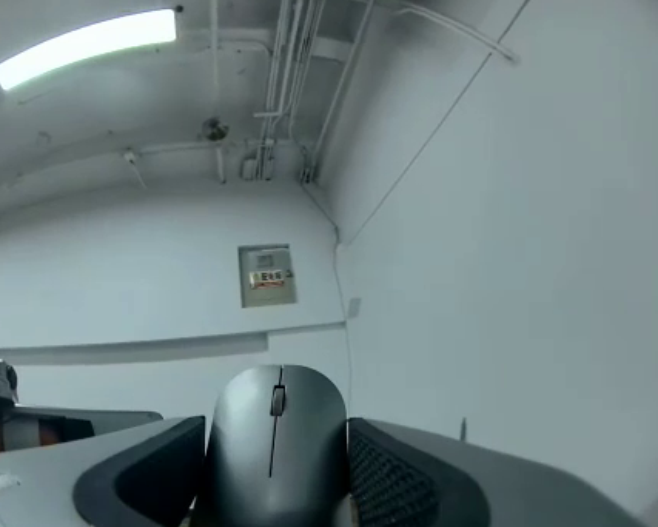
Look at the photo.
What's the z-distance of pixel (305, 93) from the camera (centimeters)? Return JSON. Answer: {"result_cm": 202.8}
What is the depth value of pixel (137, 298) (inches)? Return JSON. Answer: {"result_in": 61.0}
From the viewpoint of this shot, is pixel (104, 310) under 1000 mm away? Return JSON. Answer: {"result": false}
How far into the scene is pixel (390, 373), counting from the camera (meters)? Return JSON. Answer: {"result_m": 1.577}
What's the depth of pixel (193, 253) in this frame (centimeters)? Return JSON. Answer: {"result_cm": 189.5}
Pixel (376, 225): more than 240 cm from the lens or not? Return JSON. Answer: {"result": false}
